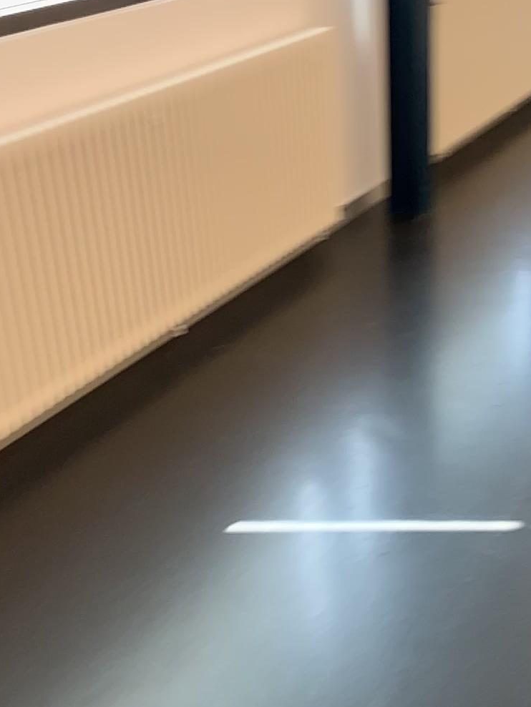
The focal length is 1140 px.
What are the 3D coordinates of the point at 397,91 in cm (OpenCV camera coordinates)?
(55, -110, 480)

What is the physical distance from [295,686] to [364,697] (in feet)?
0.46

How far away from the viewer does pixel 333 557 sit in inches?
103

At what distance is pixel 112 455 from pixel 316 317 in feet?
3.47

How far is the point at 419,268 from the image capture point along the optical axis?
4.32 metres

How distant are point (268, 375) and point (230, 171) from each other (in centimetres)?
80

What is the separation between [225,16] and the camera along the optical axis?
3.96 m

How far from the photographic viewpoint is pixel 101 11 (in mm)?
3402

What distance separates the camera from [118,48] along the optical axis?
137 inches

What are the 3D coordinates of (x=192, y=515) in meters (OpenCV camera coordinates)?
(-0.18, 0.40, 2.84)

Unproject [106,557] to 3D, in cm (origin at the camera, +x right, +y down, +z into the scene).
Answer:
(-37, 48, 270)

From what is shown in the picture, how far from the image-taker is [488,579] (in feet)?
8.20

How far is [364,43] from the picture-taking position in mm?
4682

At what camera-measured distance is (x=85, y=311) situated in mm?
3339

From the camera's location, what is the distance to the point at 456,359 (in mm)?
3548
